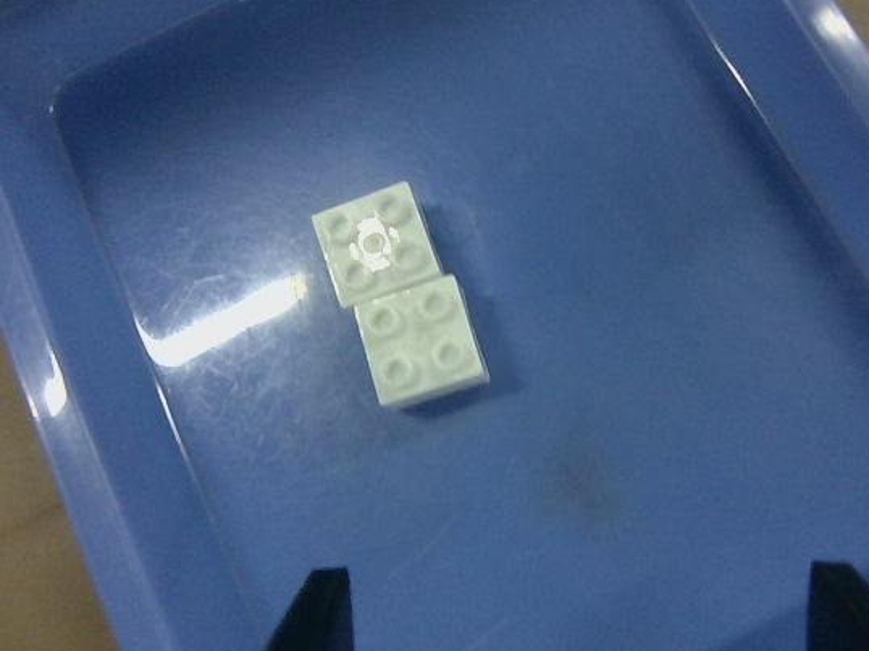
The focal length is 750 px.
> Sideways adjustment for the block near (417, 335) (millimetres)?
Approximately 43 mm left.
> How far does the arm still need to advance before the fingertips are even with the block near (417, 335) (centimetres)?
Approximately 6.9 cm.
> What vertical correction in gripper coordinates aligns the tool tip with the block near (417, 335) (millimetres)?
It's 45 mm up in the gripper's frame.
